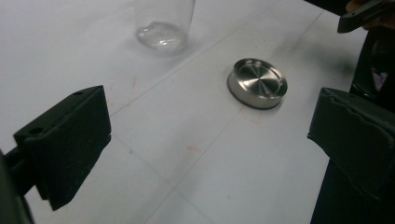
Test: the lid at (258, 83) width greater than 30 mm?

Yep

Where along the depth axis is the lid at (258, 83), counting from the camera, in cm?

24.4 cm or so.

